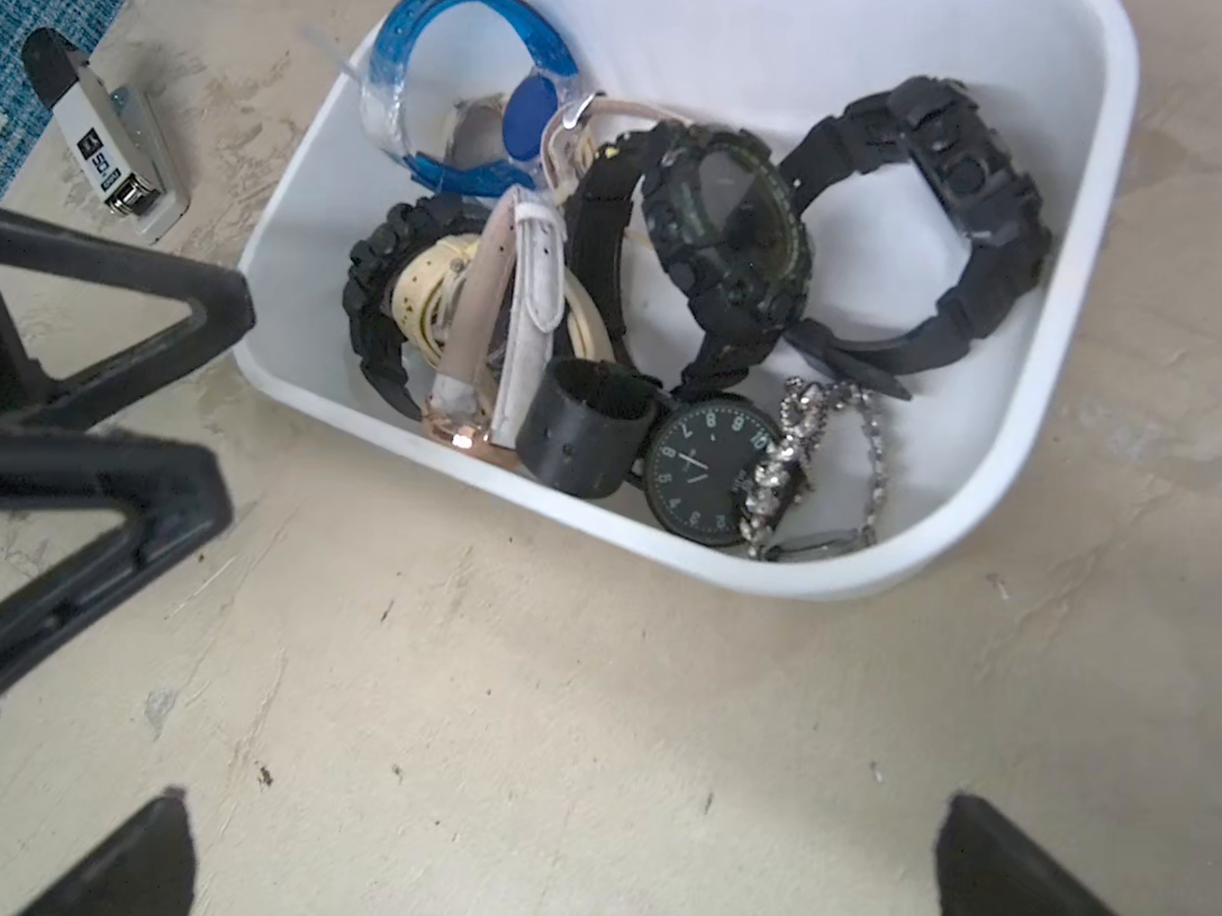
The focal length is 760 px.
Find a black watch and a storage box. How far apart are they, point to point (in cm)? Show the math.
Black watch: at (724, 219), depth ≈ 19.6 cm
Storage box: at (747, 32), depth ≈ 24.2 cm
Difference in the image plane ≈ 6.9 cm
Depth difference = 24.2 - 19.6 = 4.6 cm
Distance = √(difference in the image plane² + depth difference²) = √(6.9² + 4.6²) = 8.3 cm
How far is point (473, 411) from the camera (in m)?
0.225
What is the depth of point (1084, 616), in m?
0.184
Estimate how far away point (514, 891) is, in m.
0.216
